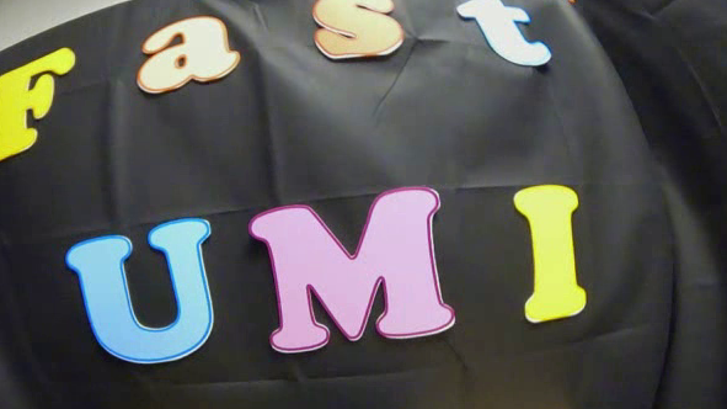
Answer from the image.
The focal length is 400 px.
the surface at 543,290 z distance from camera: 29.9 inches
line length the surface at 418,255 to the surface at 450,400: 13.9 inches
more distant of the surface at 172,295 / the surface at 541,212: the surface at 541,212
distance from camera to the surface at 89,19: 30.3 inches
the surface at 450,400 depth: 27.9 inches
